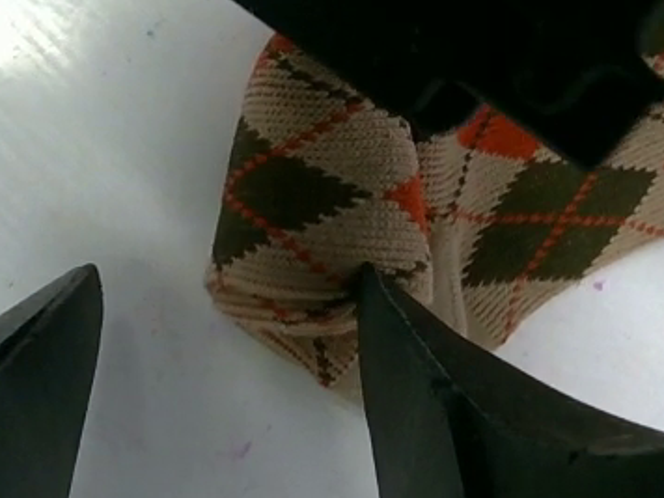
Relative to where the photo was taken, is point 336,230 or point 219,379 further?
point 219,379

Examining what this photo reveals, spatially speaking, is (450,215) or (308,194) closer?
(308,194)

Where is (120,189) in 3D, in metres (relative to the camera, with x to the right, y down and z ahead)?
(-0.050, -0.014, 0.170)

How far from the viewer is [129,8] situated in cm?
17.0

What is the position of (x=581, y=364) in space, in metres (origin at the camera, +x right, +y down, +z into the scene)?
(0.068, 0.032, 0.213)

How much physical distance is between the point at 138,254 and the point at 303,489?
71 mm

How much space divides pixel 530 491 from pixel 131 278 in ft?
0.423

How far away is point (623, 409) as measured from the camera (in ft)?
0.715

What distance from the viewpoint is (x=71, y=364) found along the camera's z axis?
0.124 metres

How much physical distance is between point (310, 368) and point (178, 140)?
2.47 inches

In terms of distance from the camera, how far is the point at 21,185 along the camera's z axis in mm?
162

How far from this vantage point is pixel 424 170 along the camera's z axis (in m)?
0.173

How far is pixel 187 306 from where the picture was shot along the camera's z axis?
0.176 metres

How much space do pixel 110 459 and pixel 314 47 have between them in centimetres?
12.7

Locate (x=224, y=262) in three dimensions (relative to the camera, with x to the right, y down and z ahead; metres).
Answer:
(-0.023, 0.003, 0.155)

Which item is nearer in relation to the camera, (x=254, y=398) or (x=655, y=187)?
(x=254, y=398)

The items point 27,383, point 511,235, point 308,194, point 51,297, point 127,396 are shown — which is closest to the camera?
point 27,383

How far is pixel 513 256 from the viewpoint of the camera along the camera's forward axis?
7.60 inches

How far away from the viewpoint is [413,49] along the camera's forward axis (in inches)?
2.89

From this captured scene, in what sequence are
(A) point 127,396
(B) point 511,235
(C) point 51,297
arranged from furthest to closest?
(B) point 511,235 → (A) point 127,396 → (C) point 51,297

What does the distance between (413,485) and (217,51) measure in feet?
0.389

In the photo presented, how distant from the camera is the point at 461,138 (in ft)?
0.607

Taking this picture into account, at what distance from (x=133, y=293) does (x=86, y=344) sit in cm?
3.7
